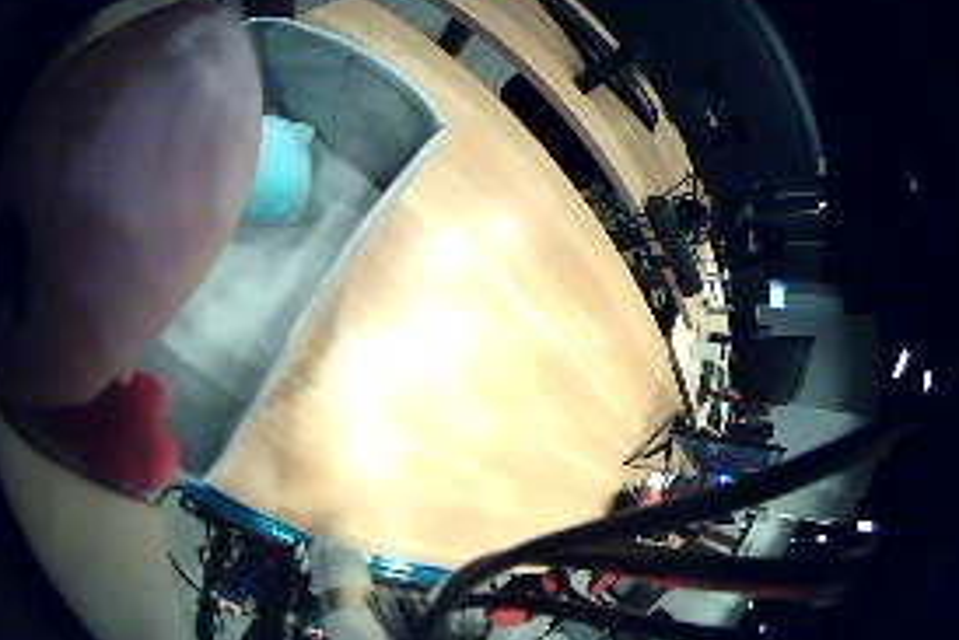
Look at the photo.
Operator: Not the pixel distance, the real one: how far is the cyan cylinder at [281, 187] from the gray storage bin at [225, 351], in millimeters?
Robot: around 192 mm
